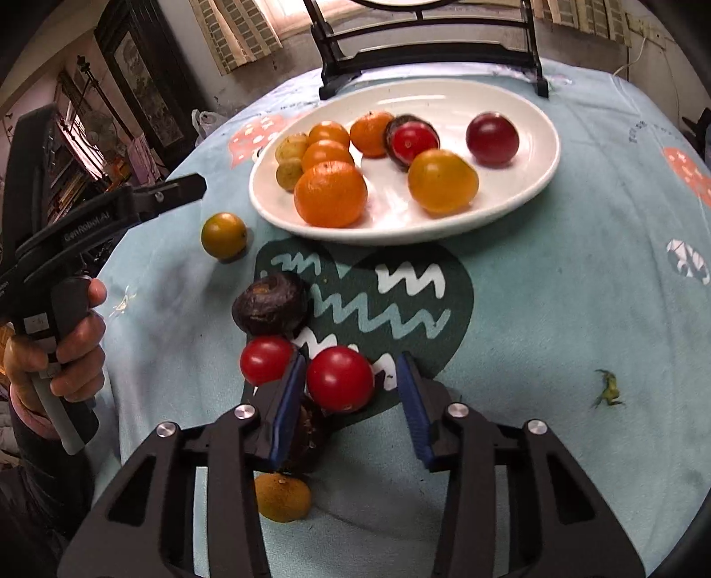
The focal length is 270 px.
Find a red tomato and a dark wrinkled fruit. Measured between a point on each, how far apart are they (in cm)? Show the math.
Red tomato: pixel (339, 378), depth ≈ 10.7 cm
Dark wrinkled fruit: pixel (271, 303), depth ≈ 13.6 cm
Difference across the image ≈ 4.7 cm
Depth difference = 13.6 - 10.7 = 2.9 cm
Distance = √(difference across the image² + depth difference²) = √(4.7² + 2.9²) = 5.5 cm
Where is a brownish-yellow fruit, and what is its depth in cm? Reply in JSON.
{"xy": [283, 496], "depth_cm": 8.8}
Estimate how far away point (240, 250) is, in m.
0.200
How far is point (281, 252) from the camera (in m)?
0.191
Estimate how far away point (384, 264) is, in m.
0.159
